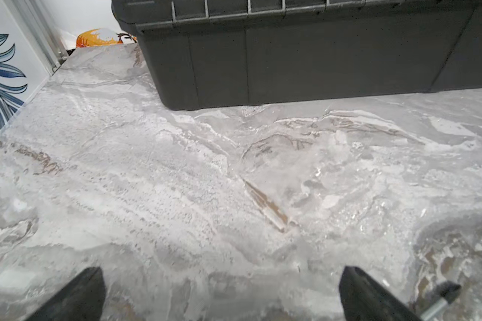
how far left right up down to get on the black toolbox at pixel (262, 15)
Right 1.1 inches / up 3.2 inches
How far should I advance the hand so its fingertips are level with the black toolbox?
5.6 inches
